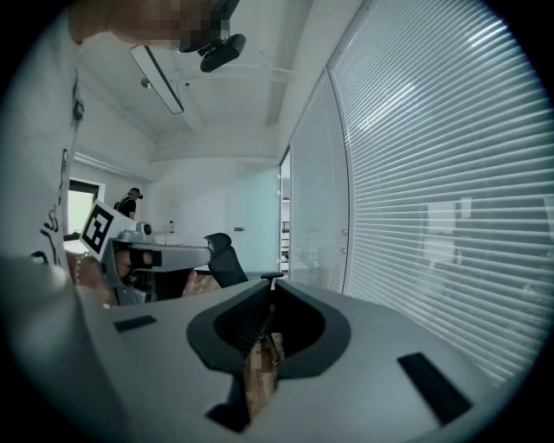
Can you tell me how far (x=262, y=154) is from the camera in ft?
9.061

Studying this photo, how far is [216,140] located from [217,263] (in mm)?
2895

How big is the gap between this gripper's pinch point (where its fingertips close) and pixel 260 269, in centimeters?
282.1

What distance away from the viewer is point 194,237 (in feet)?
8.218

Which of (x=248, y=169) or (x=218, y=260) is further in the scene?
(x=248, y=169)

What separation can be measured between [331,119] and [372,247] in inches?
33.66

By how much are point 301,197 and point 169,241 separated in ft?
8.122

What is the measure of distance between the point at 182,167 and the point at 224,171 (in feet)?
3.473

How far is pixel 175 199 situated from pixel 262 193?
198.3 centimetres

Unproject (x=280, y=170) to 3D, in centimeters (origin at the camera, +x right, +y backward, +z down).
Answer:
(10.4, -277.3, -104.5)

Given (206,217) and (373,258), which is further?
(206,217)

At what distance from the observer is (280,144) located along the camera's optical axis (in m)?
2.394

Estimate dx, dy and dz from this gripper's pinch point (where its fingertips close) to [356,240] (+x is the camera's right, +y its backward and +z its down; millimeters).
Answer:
(402, -471, 56)

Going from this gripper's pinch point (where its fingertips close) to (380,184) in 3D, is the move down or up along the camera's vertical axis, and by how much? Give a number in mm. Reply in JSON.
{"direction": "up", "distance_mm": 188}

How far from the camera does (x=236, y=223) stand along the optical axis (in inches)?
103.97

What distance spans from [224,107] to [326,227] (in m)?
3.134

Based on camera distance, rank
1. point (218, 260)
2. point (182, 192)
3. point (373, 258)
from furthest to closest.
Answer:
point (182, 192)
point (218, 260)
point (373, 258)

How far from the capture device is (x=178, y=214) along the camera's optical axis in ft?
8.072

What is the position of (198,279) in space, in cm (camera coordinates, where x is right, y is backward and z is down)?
(-164.5, -237.0, 129.9)

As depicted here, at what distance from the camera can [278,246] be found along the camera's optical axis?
108.86 inches

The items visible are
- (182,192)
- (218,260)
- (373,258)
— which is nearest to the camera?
(373,258)

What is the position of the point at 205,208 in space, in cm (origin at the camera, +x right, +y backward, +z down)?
(-150.0, -255.7, -21.1)

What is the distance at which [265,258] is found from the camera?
271.7 cm

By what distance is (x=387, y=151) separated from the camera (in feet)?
1.247

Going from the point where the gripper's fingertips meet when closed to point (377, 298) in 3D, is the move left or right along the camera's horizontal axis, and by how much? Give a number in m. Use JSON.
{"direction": "right", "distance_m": 0.421}

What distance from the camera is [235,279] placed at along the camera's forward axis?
1.071 metres

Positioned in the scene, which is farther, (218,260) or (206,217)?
(206,217)
